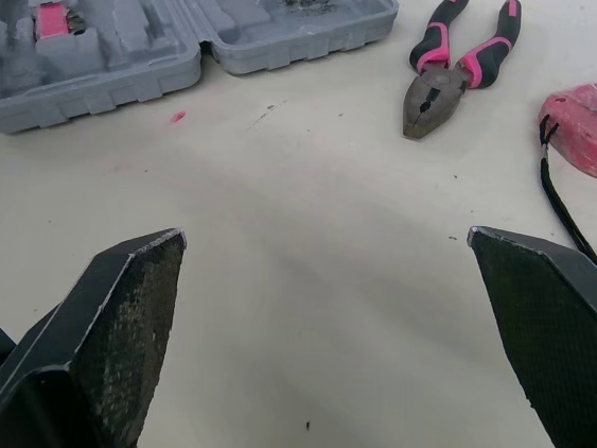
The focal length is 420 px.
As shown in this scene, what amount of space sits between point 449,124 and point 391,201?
67 mm

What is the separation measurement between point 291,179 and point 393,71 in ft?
0.372

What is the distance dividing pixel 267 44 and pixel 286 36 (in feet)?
0.041

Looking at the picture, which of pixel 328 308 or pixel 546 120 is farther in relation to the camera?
pixel 546 120

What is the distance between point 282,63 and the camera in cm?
24.7

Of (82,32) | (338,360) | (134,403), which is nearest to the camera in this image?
(134,403)

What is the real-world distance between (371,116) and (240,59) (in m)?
0.082

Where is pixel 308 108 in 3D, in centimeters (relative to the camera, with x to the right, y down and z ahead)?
(0.5, -6.5, 23.3)

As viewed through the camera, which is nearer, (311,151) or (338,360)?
(338,360)

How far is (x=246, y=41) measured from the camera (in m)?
0.260

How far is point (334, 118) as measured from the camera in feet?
0.746

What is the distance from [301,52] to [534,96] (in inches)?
5.51

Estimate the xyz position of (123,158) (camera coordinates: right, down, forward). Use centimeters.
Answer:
(-8.9, -3.3, 20.6)

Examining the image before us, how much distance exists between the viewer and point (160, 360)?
84mm

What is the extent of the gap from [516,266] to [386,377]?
70 millimetres

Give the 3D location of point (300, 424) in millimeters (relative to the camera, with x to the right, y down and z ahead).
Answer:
(0, 62, 129)

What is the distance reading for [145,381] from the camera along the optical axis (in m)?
0.074

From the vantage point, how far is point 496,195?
7.63 inches

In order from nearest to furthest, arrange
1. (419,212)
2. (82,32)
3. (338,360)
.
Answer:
(338,360) → (419,212) → (82,32)

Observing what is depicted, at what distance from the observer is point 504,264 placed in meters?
0.087

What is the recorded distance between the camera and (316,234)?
0.585 ft

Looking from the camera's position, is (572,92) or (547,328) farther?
(572,92)

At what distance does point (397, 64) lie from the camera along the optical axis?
0.860 feet
